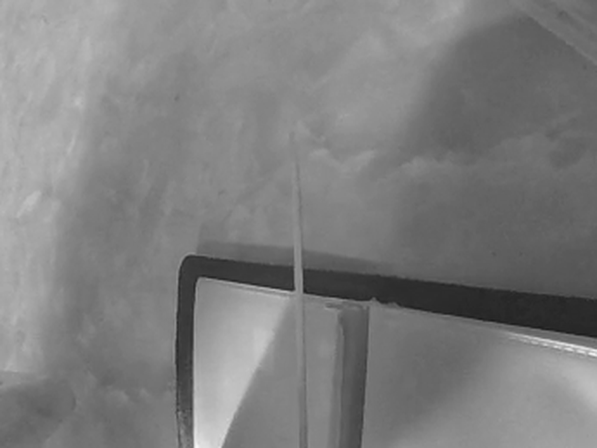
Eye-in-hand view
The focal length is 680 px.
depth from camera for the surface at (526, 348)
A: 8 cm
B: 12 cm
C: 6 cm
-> B
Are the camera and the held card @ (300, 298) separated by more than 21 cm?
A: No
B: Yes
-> A
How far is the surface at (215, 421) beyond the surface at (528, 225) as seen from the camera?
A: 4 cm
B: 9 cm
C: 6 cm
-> C
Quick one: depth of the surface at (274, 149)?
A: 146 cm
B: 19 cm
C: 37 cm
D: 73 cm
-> B
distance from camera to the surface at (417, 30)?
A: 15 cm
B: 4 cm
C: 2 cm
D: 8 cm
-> A
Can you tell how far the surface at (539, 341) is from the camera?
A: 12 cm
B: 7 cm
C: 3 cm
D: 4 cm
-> A
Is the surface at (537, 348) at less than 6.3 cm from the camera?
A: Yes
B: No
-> B
